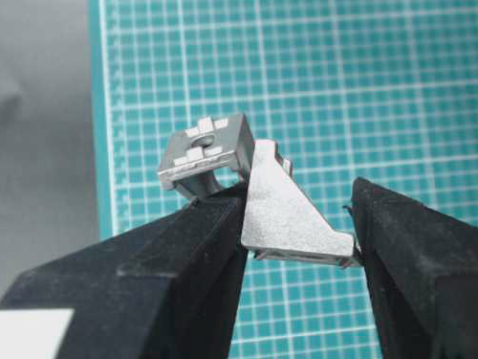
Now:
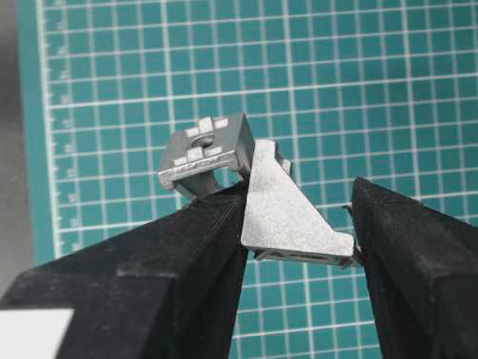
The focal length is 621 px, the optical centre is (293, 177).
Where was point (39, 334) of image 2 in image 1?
on the gripper
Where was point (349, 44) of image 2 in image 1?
[304, 68]
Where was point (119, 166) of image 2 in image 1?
[155, 145]
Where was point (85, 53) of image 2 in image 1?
[134, 73]
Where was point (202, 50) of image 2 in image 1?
[209, 72]
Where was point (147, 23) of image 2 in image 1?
[174, 55]
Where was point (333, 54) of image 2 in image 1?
[294, 74]
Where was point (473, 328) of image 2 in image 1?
on the gripper
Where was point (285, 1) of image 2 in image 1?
[263, 41]
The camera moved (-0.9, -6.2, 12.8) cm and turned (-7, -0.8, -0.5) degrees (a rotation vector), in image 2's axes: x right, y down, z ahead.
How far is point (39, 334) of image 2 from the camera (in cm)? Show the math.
In image 1: it moves with the camera, so can't triangulate
Depth ≈ 7.0 cm
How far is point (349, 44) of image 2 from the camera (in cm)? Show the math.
In image 1: (304, 68)
Lens distortion: small
Without the rotation = (304, 68) rotated by (7, 0.8, 0.5) degrees = (314, -12)
Disparity in y = -12 - 44 = -56 px
Pixels from centre = -12 - 177 = -189 px
Depth = (focal length * move down - pixels from centre * move ahead) / disparity = (621 * (-6.2) - (-189) * 12.8) / (-56) = (-3850.2 - (-2419.2)) / (-56) = -1431 / (-56) = 25.6 cm
